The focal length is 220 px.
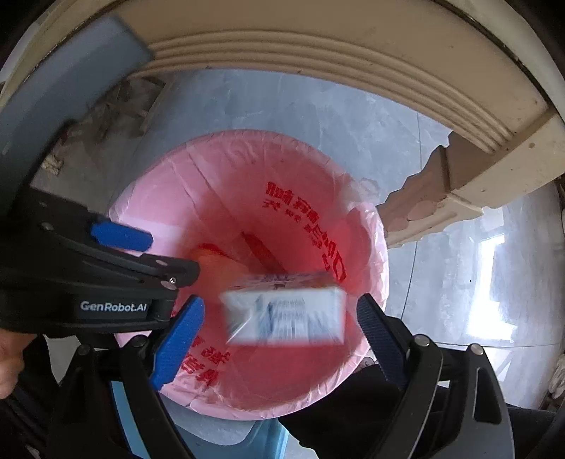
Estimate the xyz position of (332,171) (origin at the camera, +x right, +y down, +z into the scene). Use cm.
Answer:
(4.5, -5.7, 17.3)

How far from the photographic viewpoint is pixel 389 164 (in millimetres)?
485

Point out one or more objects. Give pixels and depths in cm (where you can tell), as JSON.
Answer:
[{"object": "red paper cup", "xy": [212, 261]}, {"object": "blue-and-white milk carton", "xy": [286, 314]}, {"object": "carved leg", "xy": [434, 198], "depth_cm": 18.8}, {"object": "pink bag", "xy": [148, 198], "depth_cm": 19.0}]

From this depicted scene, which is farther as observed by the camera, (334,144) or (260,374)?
(334,144)

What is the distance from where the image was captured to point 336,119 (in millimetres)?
514

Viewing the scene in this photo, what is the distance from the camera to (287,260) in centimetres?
37.9

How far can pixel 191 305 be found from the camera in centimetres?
9.7

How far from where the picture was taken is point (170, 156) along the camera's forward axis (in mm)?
179

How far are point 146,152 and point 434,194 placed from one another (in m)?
0.66

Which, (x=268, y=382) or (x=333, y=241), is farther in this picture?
(x=333, y=241)

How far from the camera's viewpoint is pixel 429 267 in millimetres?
427

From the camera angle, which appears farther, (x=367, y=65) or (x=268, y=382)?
(x=268, y=382)

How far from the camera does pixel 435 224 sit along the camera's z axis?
0.749ft

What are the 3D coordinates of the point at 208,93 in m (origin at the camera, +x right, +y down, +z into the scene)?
(-0.222, -0.452, 0.542)

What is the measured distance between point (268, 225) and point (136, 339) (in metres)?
0.29

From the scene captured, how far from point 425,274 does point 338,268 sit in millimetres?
337

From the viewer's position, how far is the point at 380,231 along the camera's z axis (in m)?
0.16

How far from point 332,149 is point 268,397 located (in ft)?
1.68
